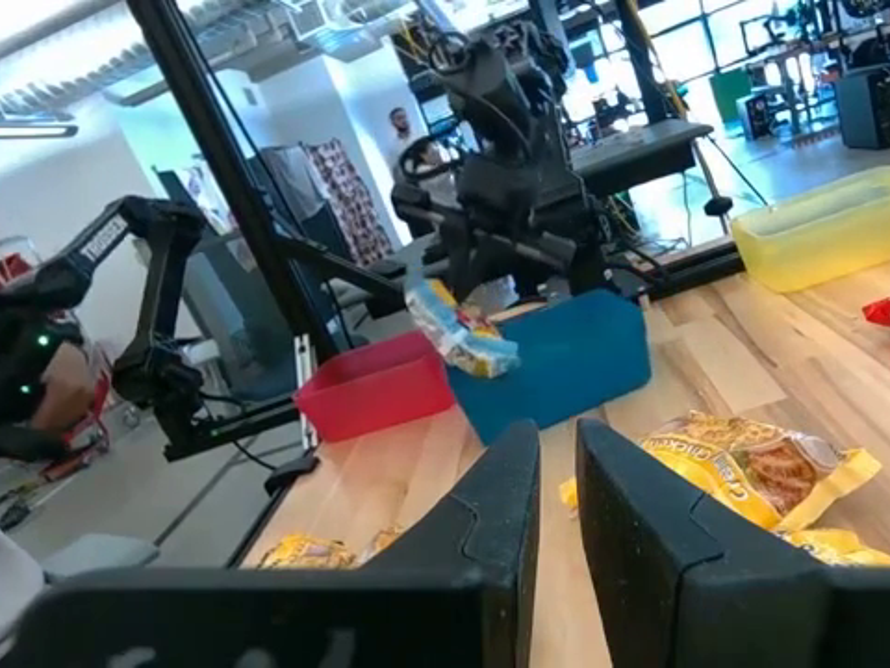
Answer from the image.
Q: Align with the yellow packet at x=833, y=546: left or right?
A: right
Q: How far ahead of the fingertips, in the direction they point, is the yellow packet at x=833, y=546 (centimeters)?
A: 12.3 cm
Q: For the gripper to line up with the yellow packet at x=833, y=546, what vertical move in the end effector's frame is needed (centimeters)?
A: 12.5 cm down
